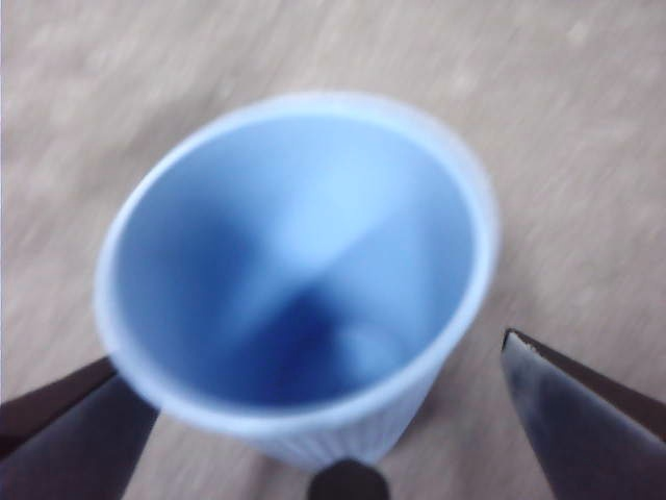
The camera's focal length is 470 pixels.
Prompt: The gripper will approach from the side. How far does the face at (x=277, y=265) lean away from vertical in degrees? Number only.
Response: 11

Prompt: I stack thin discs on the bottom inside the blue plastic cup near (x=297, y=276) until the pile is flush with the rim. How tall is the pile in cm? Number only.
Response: 9.8

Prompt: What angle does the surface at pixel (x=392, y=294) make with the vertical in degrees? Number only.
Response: 4

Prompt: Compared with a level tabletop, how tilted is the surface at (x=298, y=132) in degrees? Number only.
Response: 77

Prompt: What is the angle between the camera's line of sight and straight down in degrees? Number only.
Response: 35

